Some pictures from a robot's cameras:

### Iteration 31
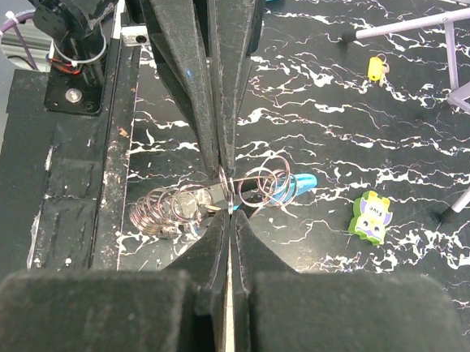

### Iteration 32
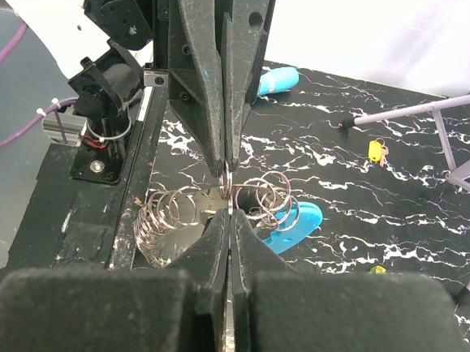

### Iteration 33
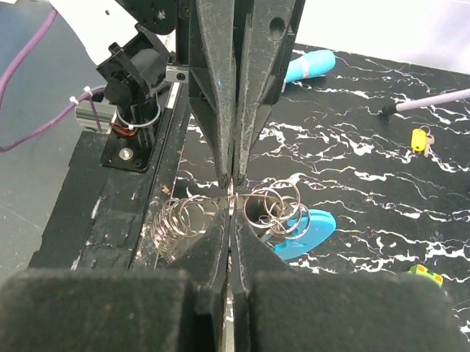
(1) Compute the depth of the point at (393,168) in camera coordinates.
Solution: I'd say 52.1 centimetres.
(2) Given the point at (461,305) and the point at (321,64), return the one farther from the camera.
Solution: I think the point at (321,64).
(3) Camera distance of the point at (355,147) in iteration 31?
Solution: Depth: 50.9 centimetres.
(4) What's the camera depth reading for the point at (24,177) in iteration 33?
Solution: It's about 44.2 centimetres away.
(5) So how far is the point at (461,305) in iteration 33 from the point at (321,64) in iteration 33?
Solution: Just about 42.9 centimetres.
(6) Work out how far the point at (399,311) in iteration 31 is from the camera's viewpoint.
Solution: Around 3.1 centimetres.
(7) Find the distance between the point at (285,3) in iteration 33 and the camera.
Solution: 15.1 centimetres, roughly.
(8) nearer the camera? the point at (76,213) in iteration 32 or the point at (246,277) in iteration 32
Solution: Pretty sure it's the point at (246,277) in iteration 32.
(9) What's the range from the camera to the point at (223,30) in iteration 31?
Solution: Approximately 12.6 centimetres.
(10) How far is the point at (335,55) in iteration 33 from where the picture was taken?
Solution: Roughly 63.7 centimetres from the viewpoint.
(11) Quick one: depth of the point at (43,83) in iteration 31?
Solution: Around 41.9 centimetres.
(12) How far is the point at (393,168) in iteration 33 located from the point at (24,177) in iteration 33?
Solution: Best guess: 56.1 centimetres.
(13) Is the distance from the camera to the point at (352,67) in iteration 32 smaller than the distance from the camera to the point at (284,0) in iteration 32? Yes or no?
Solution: No.
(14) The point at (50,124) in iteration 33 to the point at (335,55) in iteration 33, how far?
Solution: Estimated: 53.3 centimetres.
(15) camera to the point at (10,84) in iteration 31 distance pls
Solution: It's about 41.0 centimetres away.
